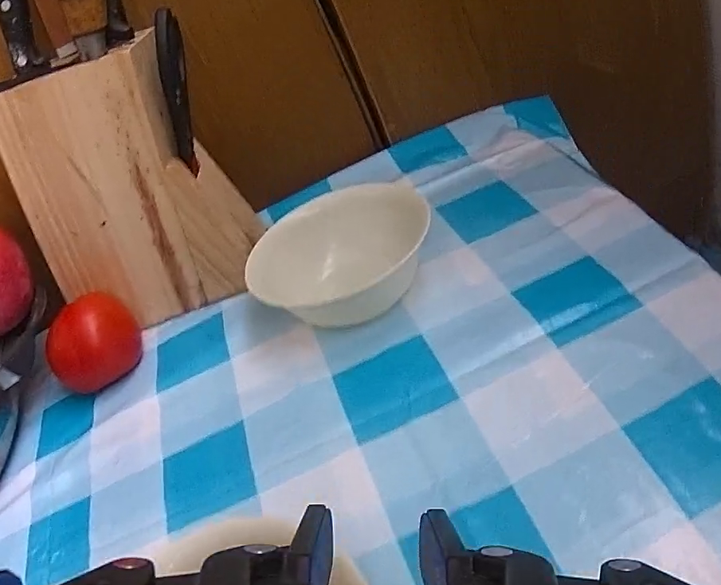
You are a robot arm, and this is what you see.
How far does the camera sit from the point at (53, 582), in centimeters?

That's 28.3 cm.

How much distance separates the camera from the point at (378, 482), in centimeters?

Approximately 26.7 cm.

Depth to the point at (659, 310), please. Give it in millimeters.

287 mm, roughly.

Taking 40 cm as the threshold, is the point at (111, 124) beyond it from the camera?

No.

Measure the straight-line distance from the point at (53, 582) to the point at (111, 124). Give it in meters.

Just about 0.280 m.

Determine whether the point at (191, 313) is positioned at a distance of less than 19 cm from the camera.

No.

